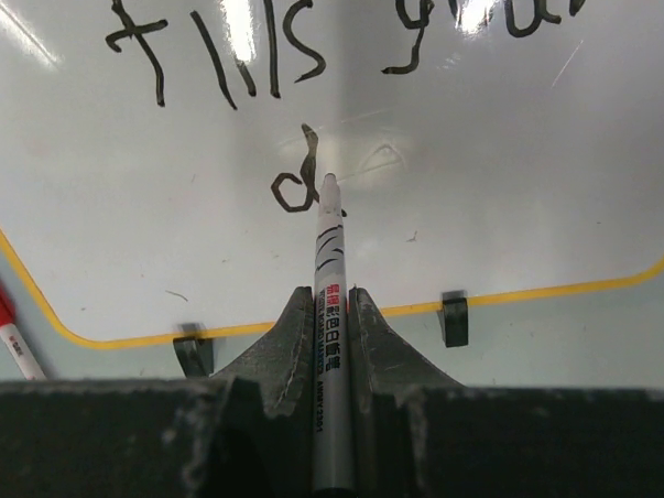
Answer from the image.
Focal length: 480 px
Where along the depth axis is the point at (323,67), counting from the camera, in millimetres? About 201 mm
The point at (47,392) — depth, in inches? About 1.4 in
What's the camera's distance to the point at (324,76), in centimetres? About 20.3 cm
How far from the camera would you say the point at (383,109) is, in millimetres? About 211 mm
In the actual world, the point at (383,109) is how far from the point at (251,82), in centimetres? About 5.9 cm
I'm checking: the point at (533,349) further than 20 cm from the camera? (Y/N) Y
